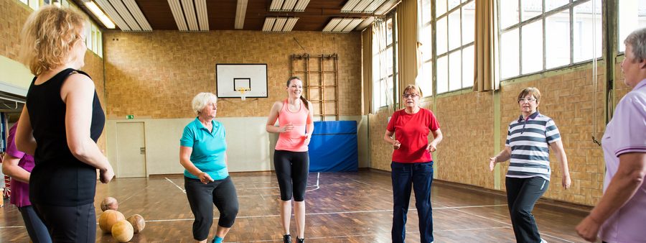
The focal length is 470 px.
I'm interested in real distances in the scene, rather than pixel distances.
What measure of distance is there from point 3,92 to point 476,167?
9628 millimetres

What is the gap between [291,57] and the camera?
1755cm

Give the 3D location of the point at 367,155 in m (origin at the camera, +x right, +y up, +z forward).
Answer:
(1.70, -1.29, 17.86)

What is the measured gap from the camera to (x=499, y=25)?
8.96 m

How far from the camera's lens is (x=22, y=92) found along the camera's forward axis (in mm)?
10078

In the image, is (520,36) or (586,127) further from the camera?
(520,36)

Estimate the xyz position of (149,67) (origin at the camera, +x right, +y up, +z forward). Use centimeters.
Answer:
(-618, 191, 1684)

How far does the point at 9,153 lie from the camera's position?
2.65 meters

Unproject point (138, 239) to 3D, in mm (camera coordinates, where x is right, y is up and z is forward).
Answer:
(-2117, -1350, 5430)

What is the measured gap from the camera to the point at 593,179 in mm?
6719

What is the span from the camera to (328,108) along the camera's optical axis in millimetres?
17859

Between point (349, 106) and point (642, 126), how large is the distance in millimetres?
16585

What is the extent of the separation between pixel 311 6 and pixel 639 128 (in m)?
13.5

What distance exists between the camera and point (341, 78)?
58.7 feet

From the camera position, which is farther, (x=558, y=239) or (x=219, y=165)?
(x=558, y=239)

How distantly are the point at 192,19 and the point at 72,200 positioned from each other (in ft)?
47.3

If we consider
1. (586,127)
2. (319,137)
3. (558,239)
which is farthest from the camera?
(319,137)

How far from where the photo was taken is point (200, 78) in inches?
672

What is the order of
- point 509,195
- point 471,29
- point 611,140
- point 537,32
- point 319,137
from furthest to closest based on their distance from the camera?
point 319,137, point 471,29, point 537,32, point 509,195, point 611,140

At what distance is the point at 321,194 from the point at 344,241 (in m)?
4.80

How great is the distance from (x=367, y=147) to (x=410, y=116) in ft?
44.3

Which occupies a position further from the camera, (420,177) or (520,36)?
(520,36)

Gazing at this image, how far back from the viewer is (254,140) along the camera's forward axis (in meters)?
17.5
